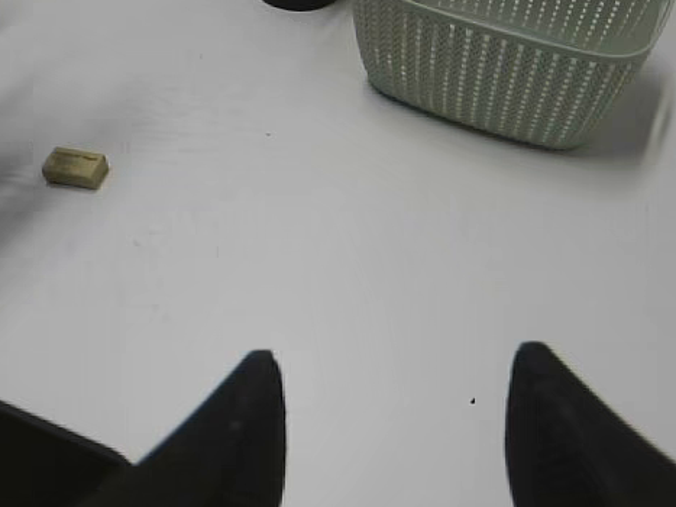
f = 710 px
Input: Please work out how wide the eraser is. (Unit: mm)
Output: roughly 24 millimetres
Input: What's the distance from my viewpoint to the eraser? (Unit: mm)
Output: I'd say 440 millimetres.
